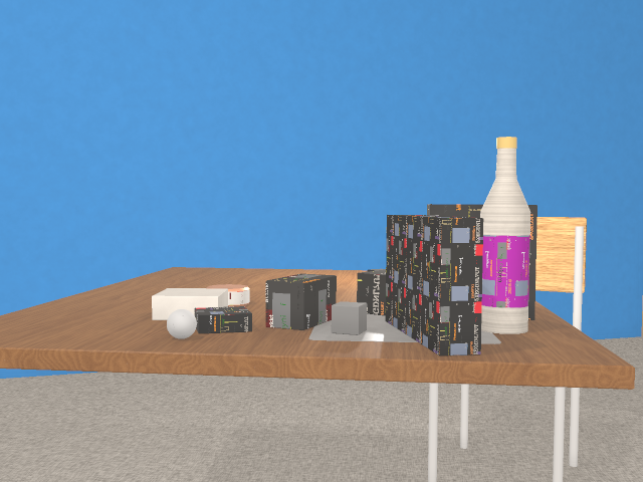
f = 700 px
### what depth is the cube at <349, 317> at
(in inches) Answer in a sentence.
The distance between the lens and the cube at <349, 317> is 41 inches.

### So which is further, point <398, 423> or point <170, 320>? Answer in a sentence.
Between point <398, 423> and point <170, 320>, the greater distance from the camera belongs to point <398, 423>.

### More than 90 inches between the camera and the bottle at <505, 248>?
No

### I want the depth gap: how far behind the box at <299, 301> is point <318, 459>, in inches? Answer in a sentence.
From the viewpoint, point <318, 459> is farther than the box at <299, 301> by approximately 53 inches.

